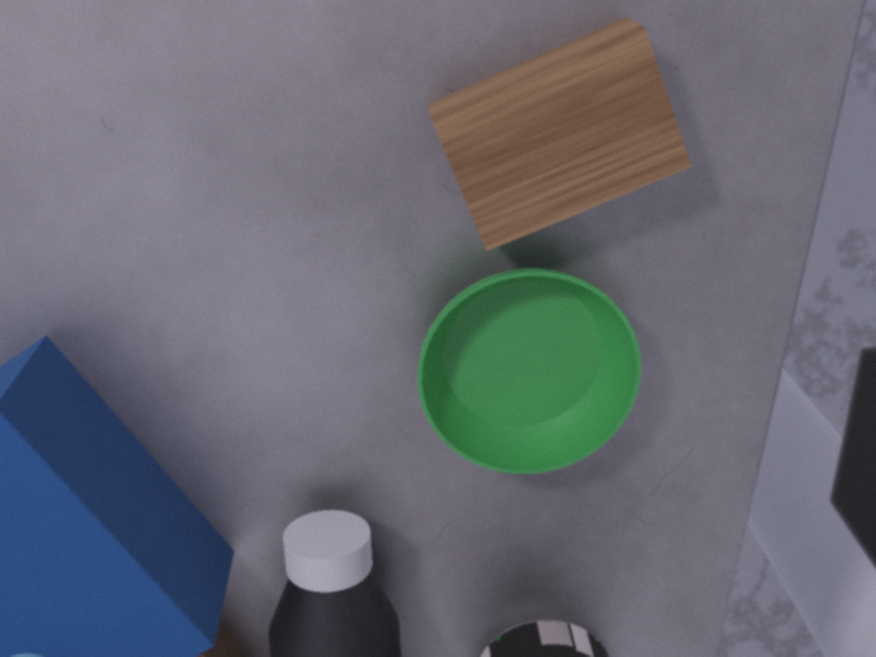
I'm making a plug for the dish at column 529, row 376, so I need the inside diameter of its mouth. ~7 centimeters
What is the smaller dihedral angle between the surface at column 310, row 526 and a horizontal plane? ~90°
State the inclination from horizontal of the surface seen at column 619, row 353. ~59°
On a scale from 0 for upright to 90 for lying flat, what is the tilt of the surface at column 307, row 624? ~56°
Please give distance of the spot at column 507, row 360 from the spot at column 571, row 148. ~8 centimeters
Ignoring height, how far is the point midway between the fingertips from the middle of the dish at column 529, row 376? ~12 centimeters
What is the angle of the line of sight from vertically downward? ~23°
